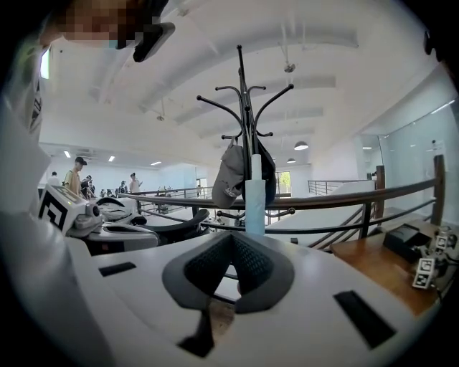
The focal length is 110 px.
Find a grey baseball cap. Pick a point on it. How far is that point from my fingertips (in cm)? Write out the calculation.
Where the fingertips would meet: at (223, 231), depth ≈ 10.7 cm
Grey baseball cap: at (228, 183), depth ≈ 38.6 cm
Ahead = object depth - fingertip depth = 38.6 - 10.7 = 27.9 cm
Right of the fingertips ≈ 0.0 cm
Down from the fingertips ≈ -4.3 cm
Distance = √(ahead² + right² + down²) = √(27.9² + 0.0² + (-4.3)²) = 28.2 cm
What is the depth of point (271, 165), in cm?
40.7
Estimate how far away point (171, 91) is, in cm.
216.7
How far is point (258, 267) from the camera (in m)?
0.067
